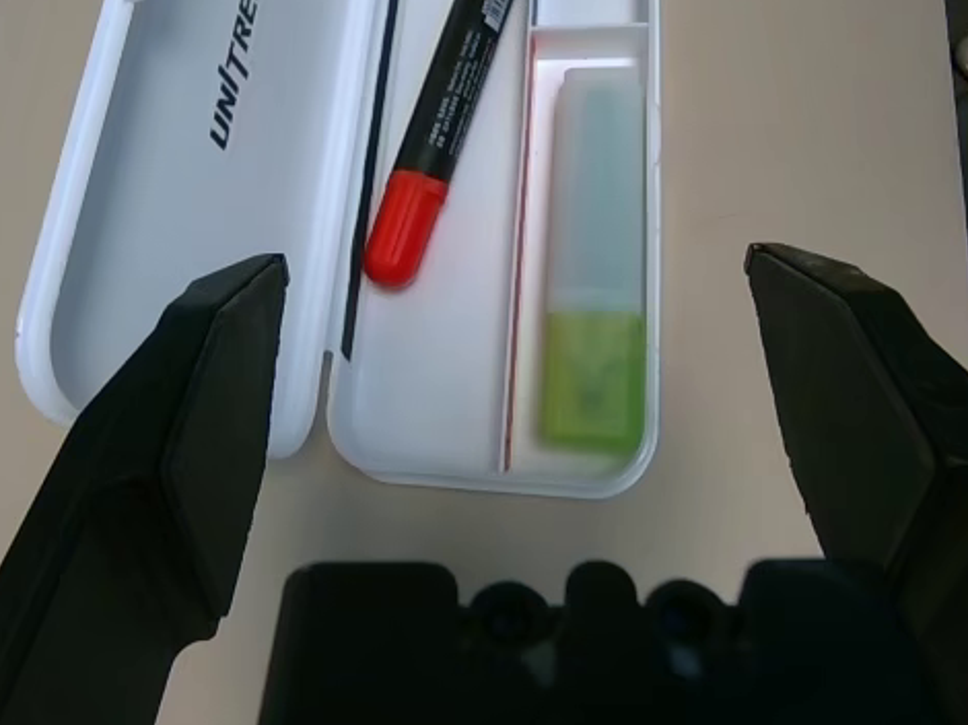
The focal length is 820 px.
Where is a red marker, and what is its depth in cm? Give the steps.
Pixel: (462, 60)
Edges: (418, 96), (471, 114)
Span in pixels = √((471 − 418)² + (114 − 96)²) = 56 px
Actual span ≈ 1.7 cm
Depth = focal length × actual span / span in pixels = 820 × 1.7 / 56 = 24.9 cm
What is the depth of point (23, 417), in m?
0.238
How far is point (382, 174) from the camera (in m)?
0.247
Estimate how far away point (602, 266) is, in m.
0.226
